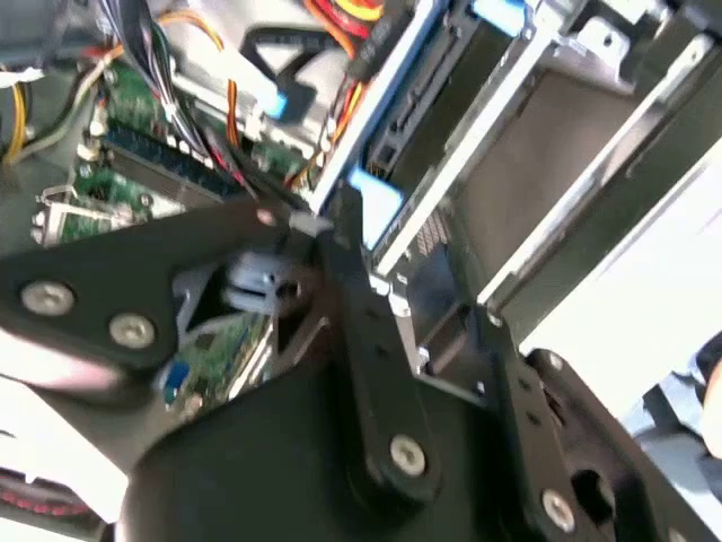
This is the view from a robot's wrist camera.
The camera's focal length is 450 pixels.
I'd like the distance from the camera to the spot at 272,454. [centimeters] 6.1cm.
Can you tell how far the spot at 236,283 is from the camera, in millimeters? 101mm.
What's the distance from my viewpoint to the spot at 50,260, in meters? Maybe 0.070m.
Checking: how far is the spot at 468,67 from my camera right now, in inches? Its depth is about 6.1in.
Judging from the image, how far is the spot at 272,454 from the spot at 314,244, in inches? It's about 2.4in.
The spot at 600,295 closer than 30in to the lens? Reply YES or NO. YES.
